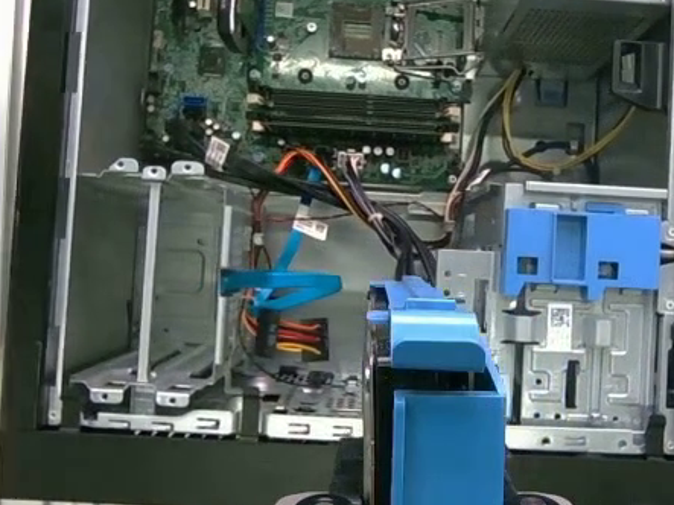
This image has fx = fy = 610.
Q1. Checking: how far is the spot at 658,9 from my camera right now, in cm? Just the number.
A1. 32.0

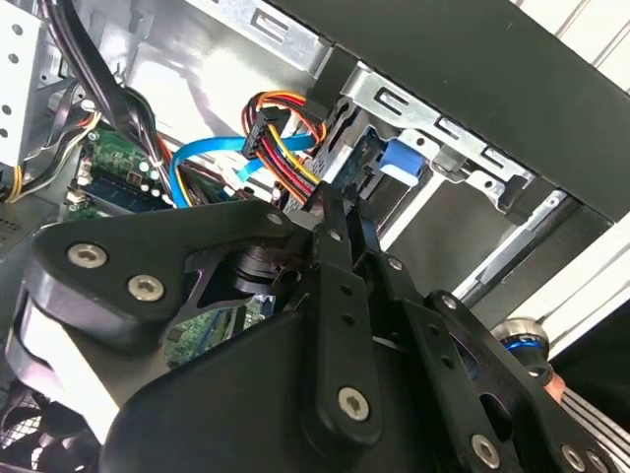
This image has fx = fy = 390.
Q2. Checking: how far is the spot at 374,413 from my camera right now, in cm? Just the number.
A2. 6.3

